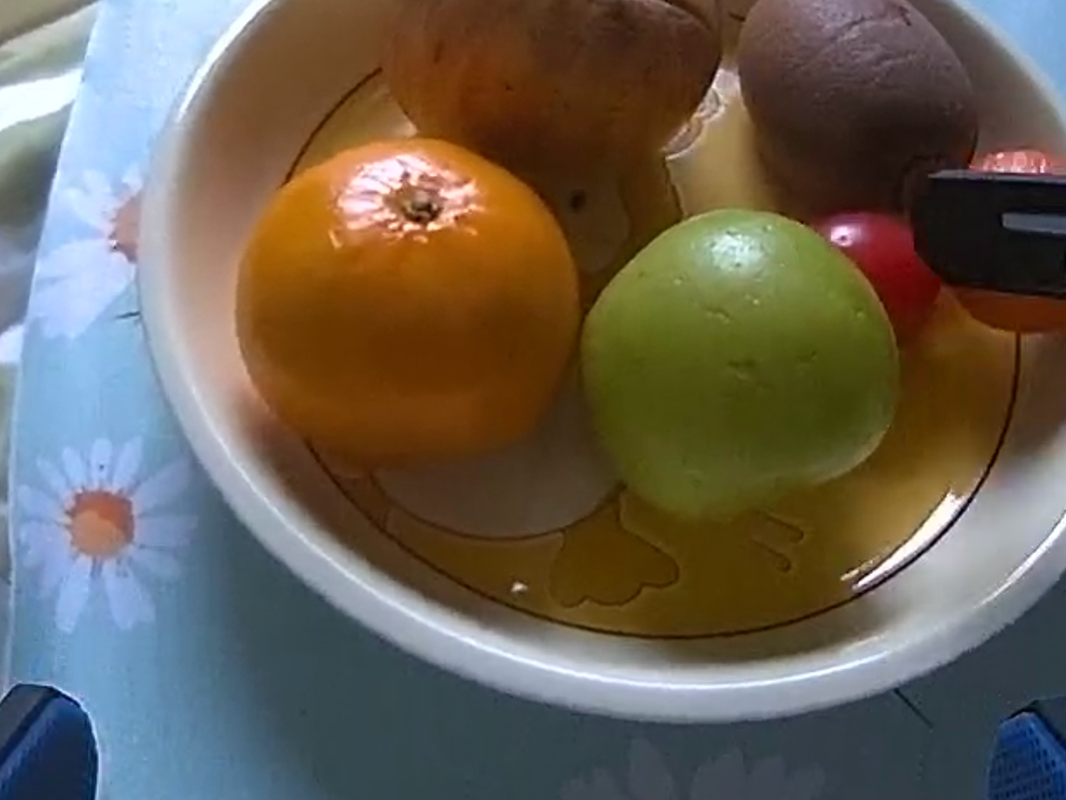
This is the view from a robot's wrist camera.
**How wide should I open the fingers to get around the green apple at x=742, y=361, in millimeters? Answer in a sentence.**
For the green apple at x=742, y=361, the width is 49 millimeters.

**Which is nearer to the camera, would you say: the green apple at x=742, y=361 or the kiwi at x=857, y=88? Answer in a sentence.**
In this photo, of the green apple at x=742, y=361 and the kiwi at x=857, y=88, the one closer to the camera is the green apple.

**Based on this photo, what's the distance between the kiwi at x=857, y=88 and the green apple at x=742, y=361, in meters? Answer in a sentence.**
Between the kiwi at x=857, y=88 and the green apple at x=742, y=361, the distance is 0.084 meters.

